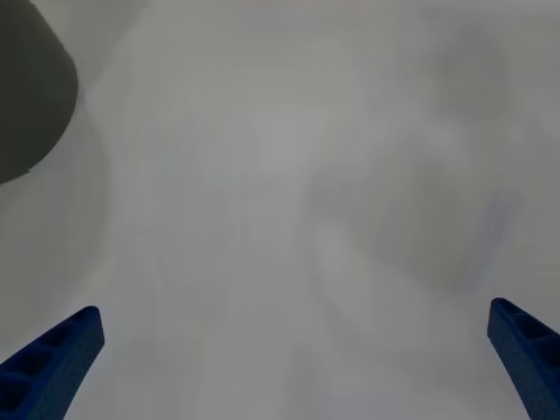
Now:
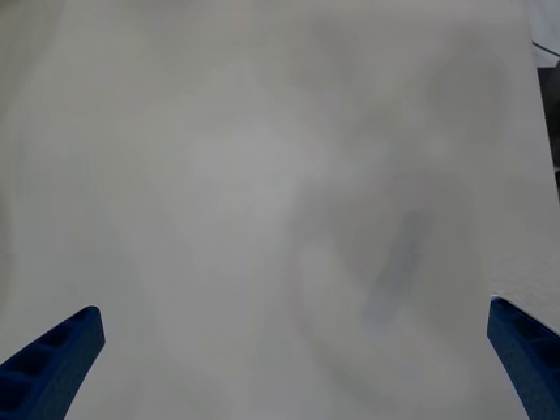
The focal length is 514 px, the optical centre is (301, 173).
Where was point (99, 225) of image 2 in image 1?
[193, 183]
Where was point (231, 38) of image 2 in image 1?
[326, 14]
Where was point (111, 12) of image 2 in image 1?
out of view
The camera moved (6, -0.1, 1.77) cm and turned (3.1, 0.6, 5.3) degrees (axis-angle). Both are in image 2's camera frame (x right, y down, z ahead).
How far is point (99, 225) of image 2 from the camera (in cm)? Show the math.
In image 1: (193, 183)
Lens distortion: small
Without the rotation = (193, 183) rotated by (-3.1, -0.6, -5.3) degrees = (190, 221)
Parallax in x = 190 - 99 = 91 px
Pixels from centre = 190 - 301 = -111 px
Depth = (focal length * move right - pixels from centre * move ahead) / parallax = (514 * 6 - (-111) * 1.77) / 91 = (3084 - (-196.47)) / 91 = 3280.47 / 91 = 36.0 cm
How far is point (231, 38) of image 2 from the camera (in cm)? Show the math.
In image 1: (326, 14)
Lens distortion: small
Without the rotation = (326, 14) rotated by (-3.1, -0.6, -5.3) degrees = (307, 43)
Parallax in x = 307 - 231 = 76 px
Pixels from centre = 307 - 301 = 6 px
Depth = (focal length * move right - pixels from centre * move ahead) / parallax = (514 * 6 - 6 * 1.77) / 76 = (3084 - 10.62) / 76 = 3073.38 / 76 = 40.4 cm
